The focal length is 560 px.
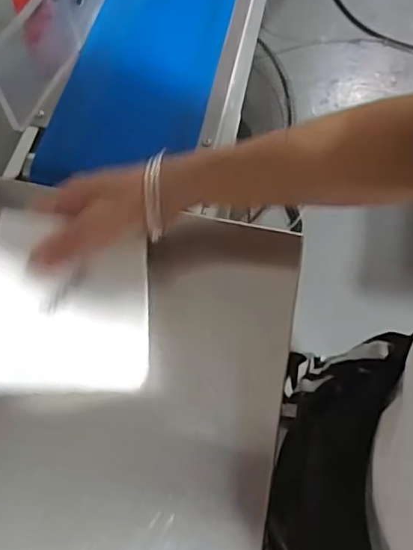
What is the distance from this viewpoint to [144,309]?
0.44 m

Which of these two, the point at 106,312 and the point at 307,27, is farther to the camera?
the point at 307,27

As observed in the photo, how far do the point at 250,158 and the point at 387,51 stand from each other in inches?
60.36

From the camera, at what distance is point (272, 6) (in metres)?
1.71

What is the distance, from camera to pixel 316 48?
1.66 metres

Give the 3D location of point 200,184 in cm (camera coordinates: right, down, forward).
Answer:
(-0.5, -7.4, 43.3)

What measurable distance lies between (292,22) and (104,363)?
157.2 cm

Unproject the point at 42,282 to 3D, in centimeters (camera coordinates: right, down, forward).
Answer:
(-12.2, 0.2, 41.9)

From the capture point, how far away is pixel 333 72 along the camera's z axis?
1.64 meters

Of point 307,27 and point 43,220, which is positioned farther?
point 307,27

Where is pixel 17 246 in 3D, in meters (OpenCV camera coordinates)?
(-0.140, -0.024, 0.412)

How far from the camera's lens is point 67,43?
57.3 centimetres

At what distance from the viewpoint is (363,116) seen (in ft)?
1.35

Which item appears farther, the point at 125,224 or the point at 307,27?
the point at 307,27

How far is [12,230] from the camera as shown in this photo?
41.1 cm

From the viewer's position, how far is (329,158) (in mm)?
418

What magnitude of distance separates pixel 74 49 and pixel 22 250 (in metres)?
0.29

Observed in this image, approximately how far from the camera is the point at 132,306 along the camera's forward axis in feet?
1.44

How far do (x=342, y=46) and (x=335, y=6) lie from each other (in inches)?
7.30

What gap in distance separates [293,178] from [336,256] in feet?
2.95
